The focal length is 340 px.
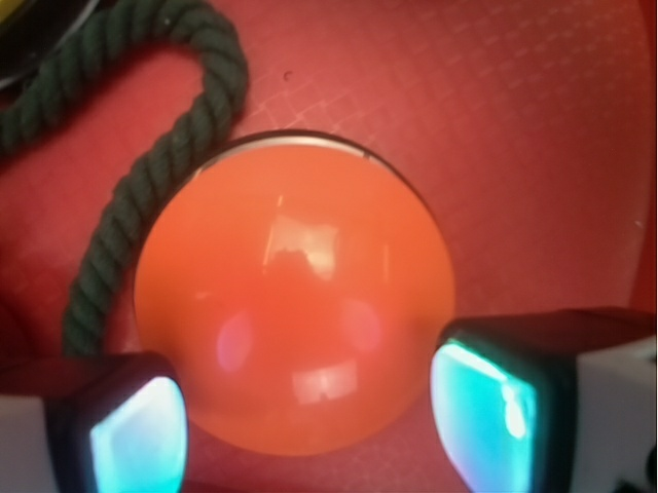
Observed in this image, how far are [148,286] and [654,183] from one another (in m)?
0.18

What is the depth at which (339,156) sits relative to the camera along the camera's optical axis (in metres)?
0.07

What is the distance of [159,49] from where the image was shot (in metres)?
0.10

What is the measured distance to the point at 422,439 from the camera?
11.5 centimetres

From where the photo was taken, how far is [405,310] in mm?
75

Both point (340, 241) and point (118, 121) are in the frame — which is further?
point (118, 121)

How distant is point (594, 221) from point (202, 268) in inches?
5.26

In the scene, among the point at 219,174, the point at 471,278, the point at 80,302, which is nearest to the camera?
the point at 219,174

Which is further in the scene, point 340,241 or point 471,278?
point 471,278

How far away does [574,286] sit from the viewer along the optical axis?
116mm

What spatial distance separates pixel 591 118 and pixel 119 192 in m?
0.16

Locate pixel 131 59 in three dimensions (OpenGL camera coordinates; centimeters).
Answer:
(-5.4, 5.7, -9.6)

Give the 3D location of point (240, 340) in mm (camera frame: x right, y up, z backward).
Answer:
(-15, -19, -71)

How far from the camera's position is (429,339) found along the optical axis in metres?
0.08

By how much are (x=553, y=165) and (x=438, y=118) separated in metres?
0.04

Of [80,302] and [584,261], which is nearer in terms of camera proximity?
[80,302]

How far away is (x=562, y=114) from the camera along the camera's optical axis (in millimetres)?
111

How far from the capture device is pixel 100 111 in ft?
0.32

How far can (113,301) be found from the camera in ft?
0.33

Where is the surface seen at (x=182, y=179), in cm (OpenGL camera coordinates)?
(-3.5, 2.0, -9.1)

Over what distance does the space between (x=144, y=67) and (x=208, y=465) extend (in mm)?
127

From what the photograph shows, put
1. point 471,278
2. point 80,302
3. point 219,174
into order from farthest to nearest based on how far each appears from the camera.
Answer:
point 471,278
point 80,302
point 219,174

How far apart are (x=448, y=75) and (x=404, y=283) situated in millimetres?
74
